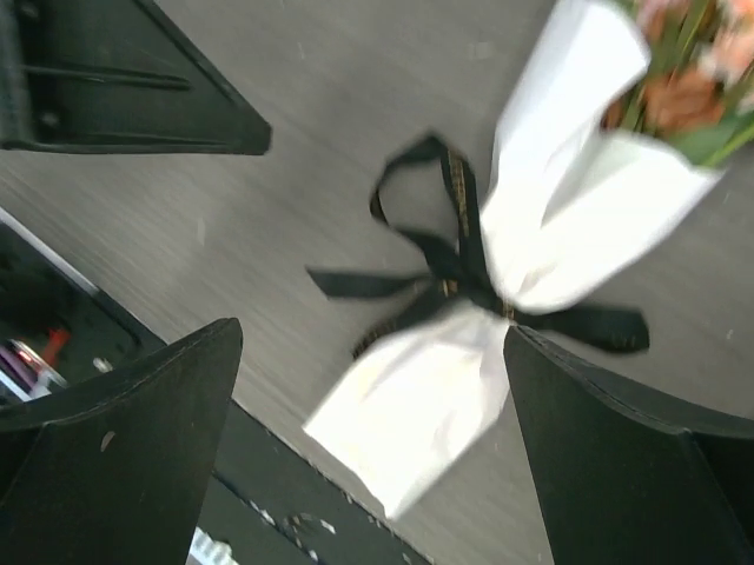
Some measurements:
The sideways correction needed to align the end effector with the black ribbon is 6 cm to the right.
The black ribbon lies ahead of the gripper tips, along the gripper axis, by 13 cm.
